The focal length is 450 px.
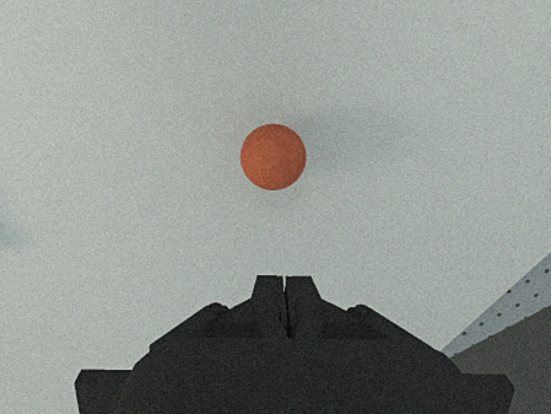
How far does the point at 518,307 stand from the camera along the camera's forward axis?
342mm

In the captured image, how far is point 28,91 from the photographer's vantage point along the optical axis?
0.277 meters

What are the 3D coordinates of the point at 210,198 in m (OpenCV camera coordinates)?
(-0.044, -0.006, 0.305)

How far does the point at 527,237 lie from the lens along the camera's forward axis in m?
0.319

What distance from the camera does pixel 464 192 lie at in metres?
0.306

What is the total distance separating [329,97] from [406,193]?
0.083 metres

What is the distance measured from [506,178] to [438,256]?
67mm

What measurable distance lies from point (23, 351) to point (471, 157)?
1.178ft

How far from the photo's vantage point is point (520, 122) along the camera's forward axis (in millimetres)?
289

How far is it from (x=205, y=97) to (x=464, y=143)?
0.543 feet

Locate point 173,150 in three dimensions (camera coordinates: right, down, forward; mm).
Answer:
(-66, -36, 292)

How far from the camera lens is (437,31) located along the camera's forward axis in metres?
0.268

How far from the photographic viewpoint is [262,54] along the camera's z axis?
0.271m

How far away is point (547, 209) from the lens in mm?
311
